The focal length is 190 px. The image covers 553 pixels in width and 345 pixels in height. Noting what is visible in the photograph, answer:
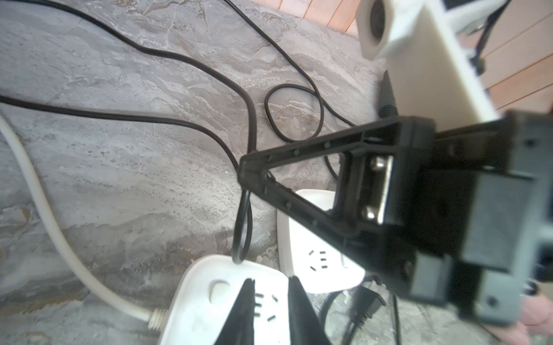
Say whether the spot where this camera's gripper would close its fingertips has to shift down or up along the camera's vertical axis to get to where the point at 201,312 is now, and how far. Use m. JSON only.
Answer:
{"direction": "down", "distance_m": 0.039}

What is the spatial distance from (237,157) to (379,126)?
0.17 metres

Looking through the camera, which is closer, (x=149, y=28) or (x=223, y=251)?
(x=223, y=251)

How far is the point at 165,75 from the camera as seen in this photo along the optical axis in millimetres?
213

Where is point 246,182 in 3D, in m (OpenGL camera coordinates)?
(-0.013, -0.003, -0.104)

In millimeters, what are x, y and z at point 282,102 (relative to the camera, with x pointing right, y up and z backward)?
(16, 99, -278)

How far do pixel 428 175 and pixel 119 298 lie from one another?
19.2cm

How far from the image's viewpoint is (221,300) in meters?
0.14

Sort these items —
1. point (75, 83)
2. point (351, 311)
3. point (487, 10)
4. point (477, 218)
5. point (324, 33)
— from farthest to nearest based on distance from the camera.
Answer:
point (324, 33)
point (351, 311)
point (75, 83)
point (487, 10)
point (477, 218)

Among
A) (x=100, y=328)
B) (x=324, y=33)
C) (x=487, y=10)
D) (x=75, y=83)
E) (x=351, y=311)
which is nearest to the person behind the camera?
(x=487, y=10)

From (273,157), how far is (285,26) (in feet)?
1.12

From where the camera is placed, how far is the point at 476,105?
6.4cm

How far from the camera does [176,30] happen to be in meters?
0.24

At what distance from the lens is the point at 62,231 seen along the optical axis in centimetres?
14.0

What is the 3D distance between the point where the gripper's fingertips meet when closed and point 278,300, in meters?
0.08

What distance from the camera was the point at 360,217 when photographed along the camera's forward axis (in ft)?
0.26

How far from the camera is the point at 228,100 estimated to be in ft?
0.78

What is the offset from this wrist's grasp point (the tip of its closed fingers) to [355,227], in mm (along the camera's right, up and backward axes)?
(35, 30, 14)

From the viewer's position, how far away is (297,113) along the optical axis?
0.28m

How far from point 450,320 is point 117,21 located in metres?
0.57

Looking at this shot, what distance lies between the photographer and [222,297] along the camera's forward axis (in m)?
0.14

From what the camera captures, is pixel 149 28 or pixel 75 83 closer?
pixel 75 83

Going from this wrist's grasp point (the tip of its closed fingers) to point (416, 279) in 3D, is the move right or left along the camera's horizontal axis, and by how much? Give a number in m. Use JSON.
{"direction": "right", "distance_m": 0.049}

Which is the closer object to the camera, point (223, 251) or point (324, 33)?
point (223, 251)

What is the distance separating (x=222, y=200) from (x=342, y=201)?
0.448 feet

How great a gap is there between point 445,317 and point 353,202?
354 mm

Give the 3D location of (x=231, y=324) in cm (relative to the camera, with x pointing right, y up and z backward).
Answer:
(-1.4, -4.7, -6.6)
